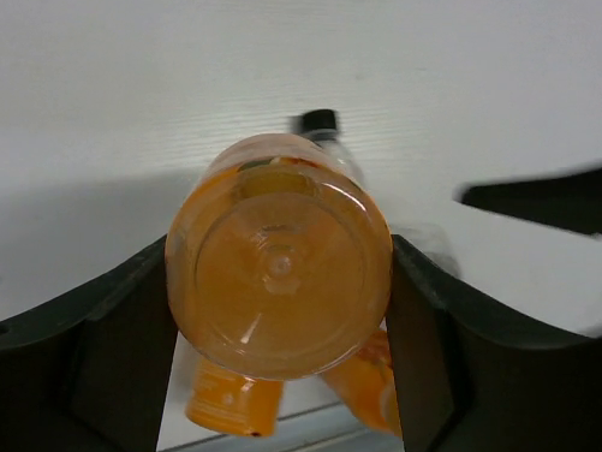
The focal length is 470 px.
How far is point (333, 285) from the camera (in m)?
0.128
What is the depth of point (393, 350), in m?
0.124
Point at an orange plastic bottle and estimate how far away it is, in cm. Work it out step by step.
Location: (278, 255)
Edges: (195, 346), (357, 184)
Apparent size = sqrt((357 - 195)^2 + (346 - 184)^2) = 229 px
True size: about 6.2 cm
Distance = focal length * true size / apparent size = 470 * 6.2 / 229 = 12.7 cm
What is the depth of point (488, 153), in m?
0.434
